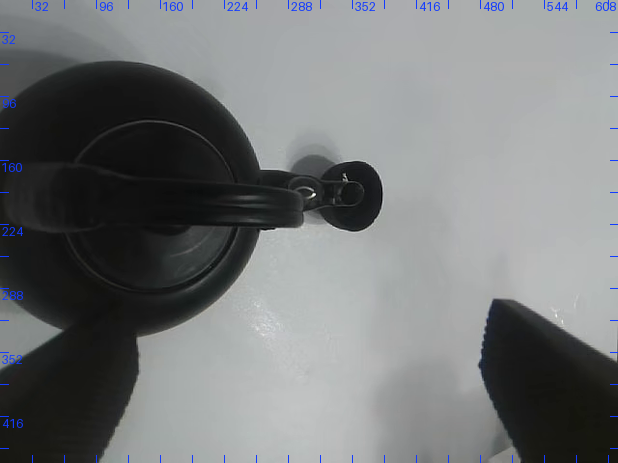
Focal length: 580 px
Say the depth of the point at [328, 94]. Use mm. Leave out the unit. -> 371
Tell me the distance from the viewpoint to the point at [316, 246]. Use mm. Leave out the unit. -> 379
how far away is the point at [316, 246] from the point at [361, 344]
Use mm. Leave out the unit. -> 81
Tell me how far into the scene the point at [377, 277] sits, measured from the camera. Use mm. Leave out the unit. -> 412
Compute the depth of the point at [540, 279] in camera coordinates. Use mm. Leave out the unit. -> 519
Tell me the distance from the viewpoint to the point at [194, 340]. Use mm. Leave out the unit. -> 335
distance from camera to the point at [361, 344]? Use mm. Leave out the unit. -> 409
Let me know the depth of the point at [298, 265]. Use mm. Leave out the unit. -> 373
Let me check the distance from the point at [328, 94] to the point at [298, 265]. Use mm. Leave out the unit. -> 111
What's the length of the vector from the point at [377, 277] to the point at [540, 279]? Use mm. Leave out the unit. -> 188
